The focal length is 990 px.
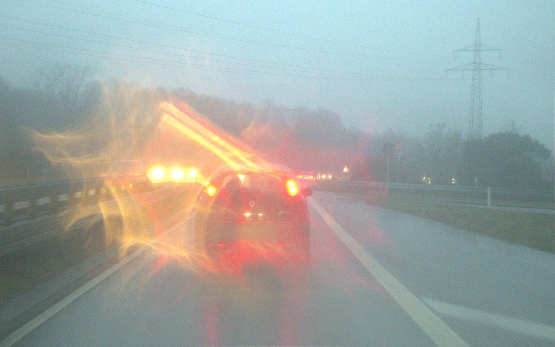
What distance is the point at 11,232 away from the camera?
12.7 m

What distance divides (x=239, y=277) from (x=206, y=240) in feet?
2.14

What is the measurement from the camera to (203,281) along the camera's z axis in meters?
12.8

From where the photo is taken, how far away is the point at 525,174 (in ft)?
57.4

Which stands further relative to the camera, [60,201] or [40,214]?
[60,201]

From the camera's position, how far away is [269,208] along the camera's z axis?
42.3 ft

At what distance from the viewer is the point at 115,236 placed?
58.5ft

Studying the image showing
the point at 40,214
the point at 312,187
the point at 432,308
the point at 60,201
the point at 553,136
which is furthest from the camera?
the point at 553,136

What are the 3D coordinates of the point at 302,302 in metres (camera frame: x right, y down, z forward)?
(0.35, 1.70, 12.81)

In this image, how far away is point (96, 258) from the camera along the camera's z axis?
14.3m

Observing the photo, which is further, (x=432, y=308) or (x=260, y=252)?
(x=260, y=252)

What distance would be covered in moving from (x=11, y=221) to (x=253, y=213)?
3.15 meters

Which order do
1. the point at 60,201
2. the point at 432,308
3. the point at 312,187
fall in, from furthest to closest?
the point at 60,201 → the point at 312,187 → the point at 432,308

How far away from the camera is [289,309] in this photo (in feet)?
41.9

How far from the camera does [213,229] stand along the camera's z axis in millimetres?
12891

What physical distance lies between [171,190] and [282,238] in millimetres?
1570

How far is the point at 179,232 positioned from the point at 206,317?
3.79 feet

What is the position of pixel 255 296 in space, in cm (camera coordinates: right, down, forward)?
(-27, 163, 1284)

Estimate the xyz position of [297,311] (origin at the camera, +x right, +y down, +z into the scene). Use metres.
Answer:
(0.28, 1.82, 12.86)

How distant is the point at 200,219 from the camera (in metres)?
12.9

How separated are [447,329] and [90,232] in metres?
10.2

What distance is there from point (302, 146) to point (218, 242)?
1.66m
